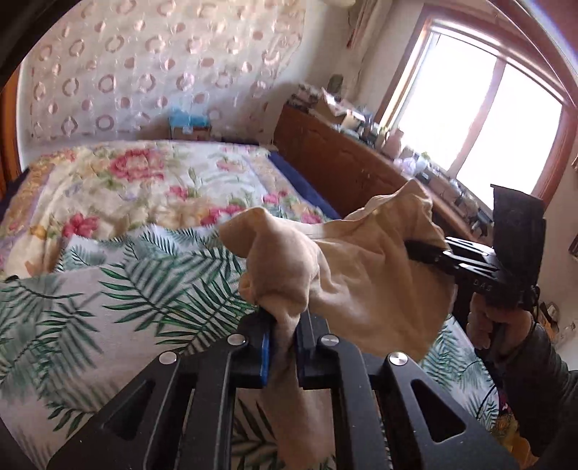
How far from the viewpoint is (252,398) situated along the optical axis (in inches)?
5.66

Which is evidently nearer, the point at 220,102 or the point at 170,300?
the point at 170,300

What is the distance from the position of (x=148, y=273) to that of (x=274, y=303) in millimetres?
167

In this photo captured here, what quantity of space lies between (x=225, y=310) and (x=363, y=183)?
137.5 centimetres

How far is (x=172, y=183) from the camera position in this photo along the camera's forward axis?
2.411ft

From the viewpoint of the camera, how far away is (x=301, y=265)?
94 mm

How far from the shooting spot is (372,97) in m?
1.518

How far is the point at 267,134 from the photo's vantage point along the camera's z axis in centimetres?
192.1

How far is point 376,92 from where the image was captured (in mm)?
1475

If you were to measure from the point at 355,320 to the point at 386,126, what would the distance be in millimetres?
1915

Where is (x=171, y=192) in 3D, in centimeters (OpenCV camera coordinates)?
(-39.3, -17.4, 69.3)

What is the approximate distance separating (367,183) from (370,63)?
1.250 metres

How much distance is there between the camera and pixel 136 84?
39.94 inches

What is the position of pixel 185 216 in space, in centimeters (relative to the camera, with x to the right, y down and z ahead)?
(-29.8, -8.0, 62.9)

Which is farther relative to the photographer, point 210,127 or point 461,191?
point 210,127

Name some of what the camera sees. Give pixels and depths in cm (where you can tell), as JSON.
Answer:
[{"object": "garment", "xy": [365, 275]}, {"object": "bed", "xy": [108, 289], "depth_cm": 16.2}]

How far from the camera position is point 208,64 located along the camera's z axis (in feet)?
3.964

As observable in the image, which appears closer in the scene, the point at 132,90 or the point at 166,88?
the point at 132,90
